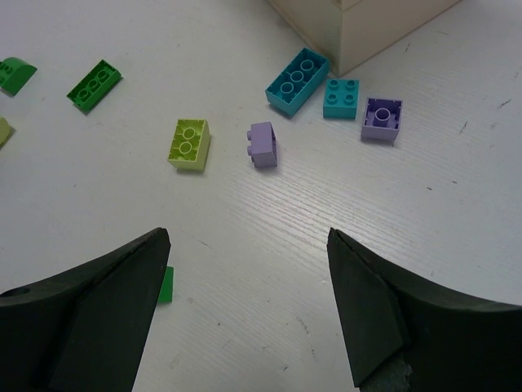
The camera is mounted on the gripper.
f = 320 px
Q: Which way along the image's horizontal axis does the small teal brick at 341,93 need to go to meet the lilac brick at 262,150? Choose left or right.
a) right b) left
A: b)
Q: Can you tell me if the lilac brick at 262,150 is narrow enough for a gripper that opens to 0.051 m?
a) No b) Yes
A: b)
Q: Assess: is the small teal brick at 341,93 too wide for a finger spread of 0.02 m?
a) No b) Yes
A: b)
